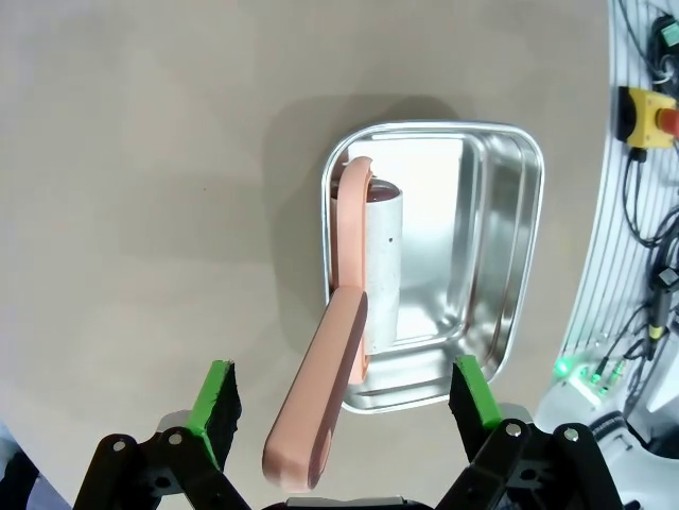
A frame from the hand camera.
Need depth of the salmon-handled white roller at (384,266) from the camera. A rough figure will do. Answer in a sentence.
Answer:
The camera is separated from the salmon-handled white roller at (384,266) by 21 cm.
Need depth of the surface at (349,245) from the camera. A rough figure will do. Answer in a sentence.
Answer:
The camera is separated from the surface at (349,245) by 19 cm.
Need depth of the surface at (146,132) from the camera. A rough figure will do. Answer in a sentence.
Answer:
The camera is separated from the surface at (146,132) by 20 cm.
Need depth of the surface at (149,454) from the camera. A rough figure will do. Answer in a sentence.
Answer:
The camera is separated from the surface at (149,454) by 9 cm.
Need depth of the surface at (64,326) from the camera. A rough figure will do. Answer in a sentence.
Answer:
The camera is separated from the surface at (64,326) by 24 cm.
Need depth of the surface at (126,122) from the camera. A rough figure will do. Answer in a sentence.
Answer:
The camera is separated from the surface at (126,122) by 19 cm.
